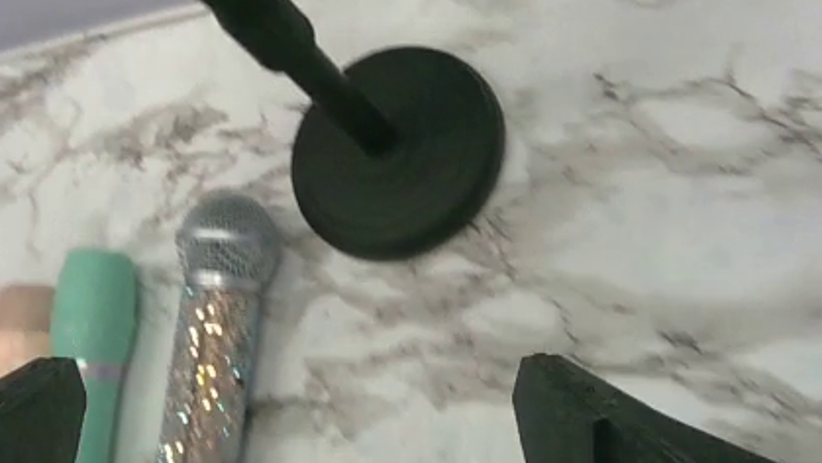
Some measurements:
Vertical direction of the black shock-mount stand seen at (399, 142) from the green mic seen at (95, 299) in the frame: up
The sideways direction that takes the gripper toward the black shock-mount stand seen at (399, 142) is right.
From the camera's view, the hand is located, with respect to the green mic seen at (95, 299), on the right.
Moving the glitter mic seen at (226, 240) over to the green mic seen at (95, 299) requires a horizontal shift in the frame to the left.
